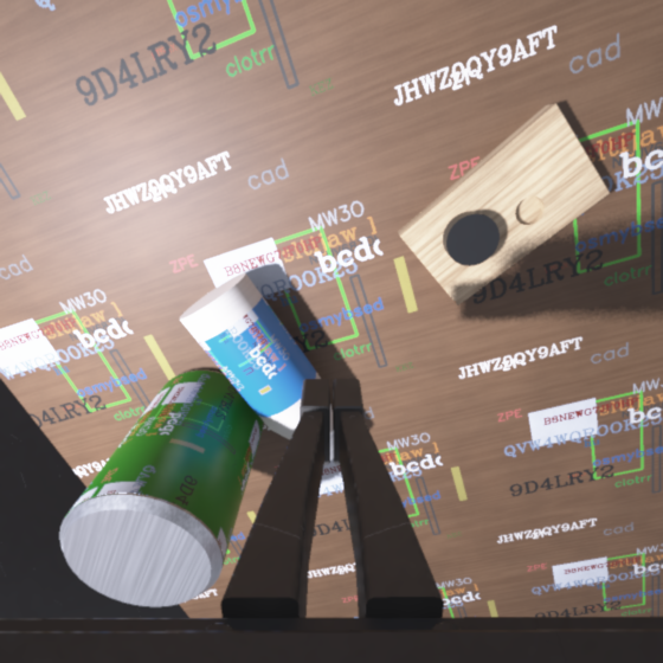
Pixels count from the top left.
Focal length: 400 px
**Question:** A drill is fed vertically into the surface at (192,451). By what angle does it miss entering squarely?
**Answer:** 90 degrees

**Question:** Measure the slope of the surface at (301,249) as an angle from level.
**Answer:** 0 degrees

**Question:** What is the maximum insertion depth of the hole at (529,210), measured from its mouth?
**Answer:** 0.005 m

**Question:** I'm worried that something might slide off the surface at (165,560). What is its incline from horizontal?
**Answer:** 0 degrees

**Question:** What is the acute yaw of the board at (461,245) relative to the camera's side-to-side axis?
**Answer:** 42 degrees

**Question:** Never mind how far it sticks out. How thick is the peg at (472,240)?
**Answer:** 0.026 m

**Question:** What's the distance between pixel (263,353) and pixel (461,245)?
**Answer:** 0.116 m

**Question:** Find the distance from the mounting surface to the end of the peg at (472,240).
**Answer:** 0.009 m

